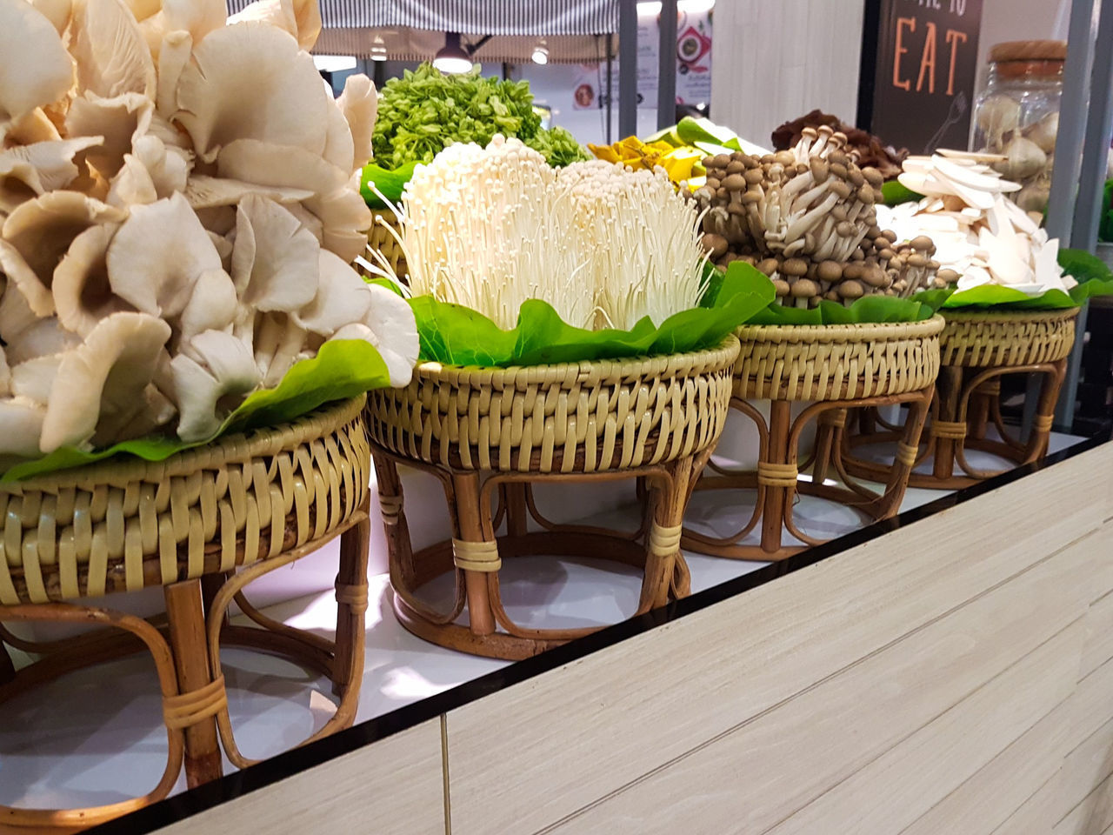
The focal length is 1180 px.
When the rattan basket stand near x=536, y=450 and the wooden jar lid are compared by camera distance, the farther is the wooden jar lid.
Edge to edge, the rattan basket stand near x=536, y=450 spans 1.0 feet.
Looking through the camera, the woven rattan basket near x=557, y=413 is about 3.0 feet away.
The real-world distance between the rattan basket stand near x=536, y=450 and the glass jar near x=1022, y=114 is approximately 3.9 feet.
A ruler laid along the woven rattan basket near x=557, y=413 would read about 0.9 feet.
